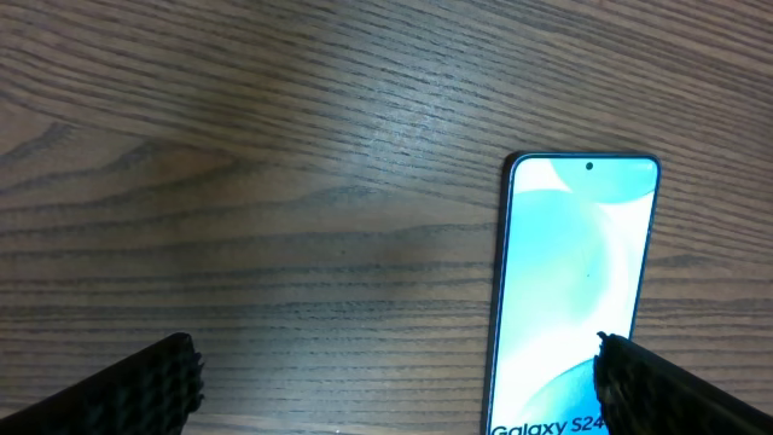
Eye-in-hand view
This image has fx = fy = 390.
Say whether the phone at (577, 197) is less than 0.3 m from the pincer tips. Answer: yes
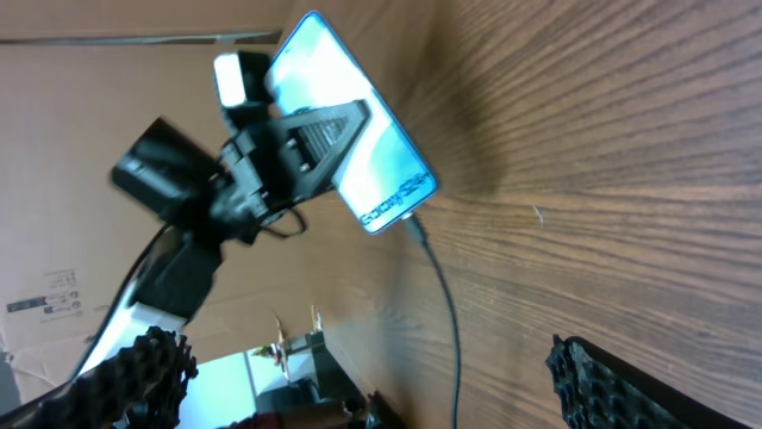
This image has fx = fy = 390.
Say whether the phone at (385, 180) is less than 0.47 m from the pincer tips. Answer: yes
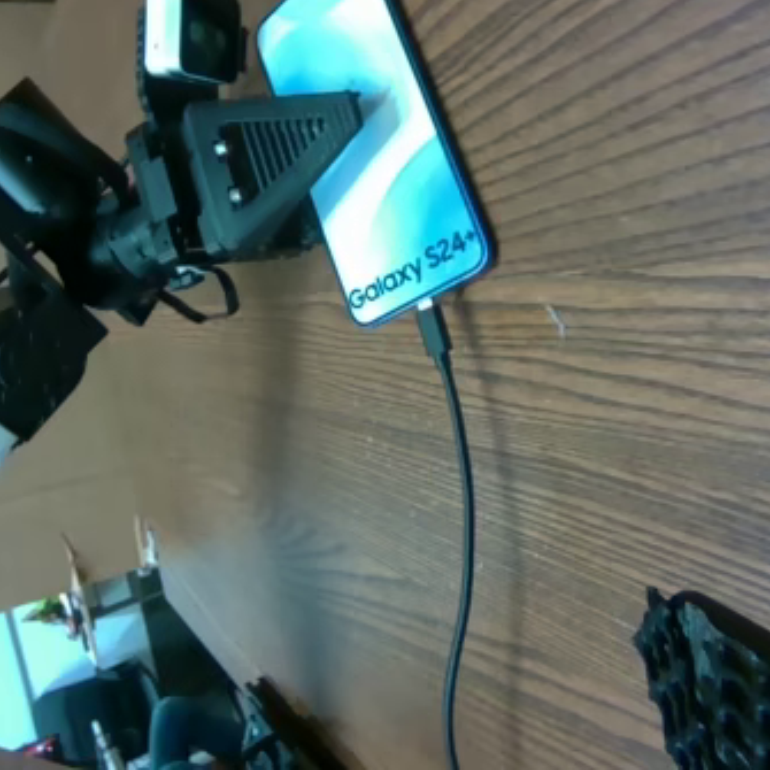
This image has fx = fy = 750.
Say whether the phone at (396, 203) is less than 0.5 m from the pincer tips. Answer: yes
